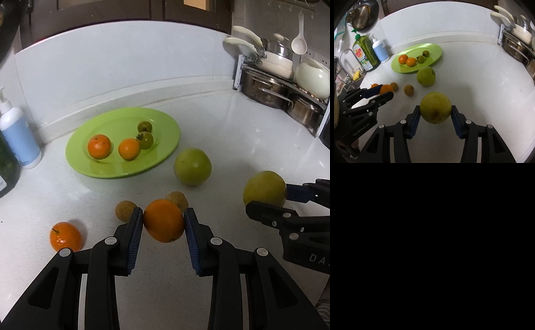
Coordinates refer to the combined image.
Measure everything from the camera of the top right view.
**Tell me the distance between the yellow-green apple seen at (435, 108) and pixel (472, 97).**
115 millimeters

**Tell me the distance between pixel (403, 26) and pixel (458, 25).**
291 millimeters

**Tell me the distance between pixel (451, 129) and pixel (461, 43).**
405 millimeters

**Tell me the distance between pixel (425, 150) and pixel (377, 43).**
456 millimeters

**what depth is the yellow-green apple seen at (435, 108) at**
93 millimeters

